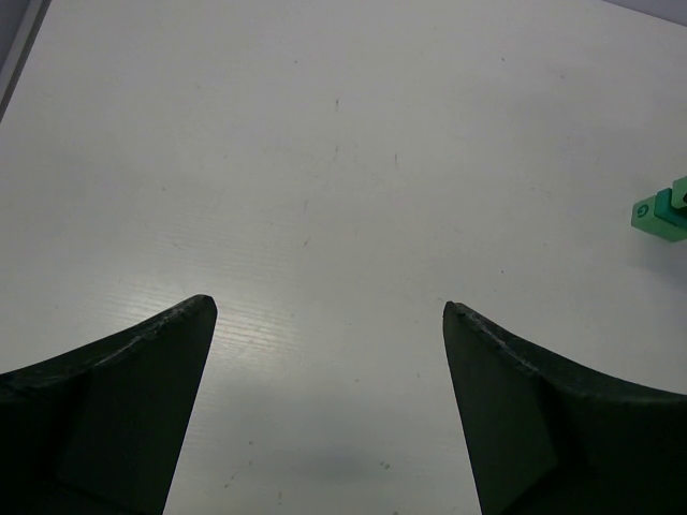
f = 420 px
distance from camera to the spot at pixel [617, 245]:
47.5 cm
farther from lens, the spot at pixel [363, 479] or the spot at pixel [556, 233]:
the spot at pixel [556, 233]
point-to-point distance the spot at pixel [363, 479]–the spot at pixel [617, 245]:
37.7 cm
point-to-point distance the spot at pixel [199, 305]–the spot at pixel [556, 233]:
43.2 cm
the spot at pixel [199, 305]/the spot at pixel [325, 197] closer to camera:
the spot at pixel [199, 305]
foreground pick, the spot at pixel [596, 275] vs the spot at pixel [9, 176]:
the spot at pixel [9, 176]
